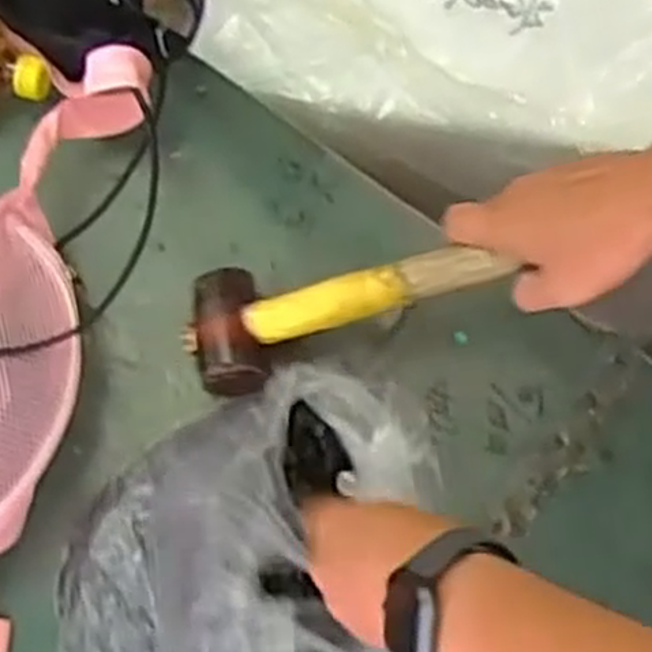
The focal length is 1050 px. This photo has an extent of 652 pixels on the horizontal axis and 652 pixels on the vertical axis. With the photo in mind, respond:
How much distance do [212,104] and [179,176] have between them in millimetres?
69

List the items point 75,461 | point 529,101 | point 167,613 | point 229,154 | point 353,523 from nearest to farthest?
point 353,523 < point 167,613 < point 75,461 < point 229,154 < point 529,101

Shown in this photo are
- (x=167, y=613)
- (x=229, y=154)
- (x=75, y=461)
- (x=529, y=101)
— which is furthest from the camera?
(x=529, y=101)

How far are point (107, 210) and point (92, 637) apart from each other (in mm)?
300

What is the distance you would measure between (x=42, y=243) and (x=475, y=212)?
0.957ft

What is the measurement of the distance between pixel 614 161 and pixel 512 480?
9.05 inches

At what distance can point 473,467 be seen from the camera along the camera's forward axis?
0.73 metres

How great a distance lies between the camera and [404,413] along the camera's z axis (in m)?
0.66

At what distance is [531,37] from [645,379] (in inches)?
15.71

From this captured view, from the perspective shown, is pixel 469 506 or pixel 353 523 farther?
pixel 469 506

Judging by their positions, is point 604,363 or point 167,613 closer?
point 167,613

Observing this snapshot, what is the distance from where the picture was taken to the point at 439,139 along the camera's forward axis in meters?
1.02

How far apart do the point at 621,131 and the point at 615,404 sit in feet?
1.15

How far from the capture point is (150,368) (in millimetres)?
748

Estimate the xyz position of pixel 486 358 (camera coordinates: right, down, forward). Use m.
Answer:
(0.114, 0.024, 0.762)

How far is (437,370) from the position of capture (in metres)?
0.76

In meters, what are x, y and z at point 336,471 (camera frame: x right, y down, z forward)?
(0.007, 0.098, 0.707)

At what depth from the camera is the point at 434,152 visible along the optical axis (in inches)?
40.95

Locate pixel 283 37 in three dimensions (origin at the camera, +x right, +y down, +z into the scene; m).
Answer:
(-0.042, -0.275, 1.019)

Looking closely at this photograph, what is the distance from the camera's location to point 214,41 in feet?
3.43

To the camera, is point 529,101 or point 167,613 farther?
point 529,101

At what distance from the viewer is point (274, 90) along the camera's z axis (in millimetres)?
1026

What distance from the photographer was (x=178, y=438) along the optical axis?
693 mm
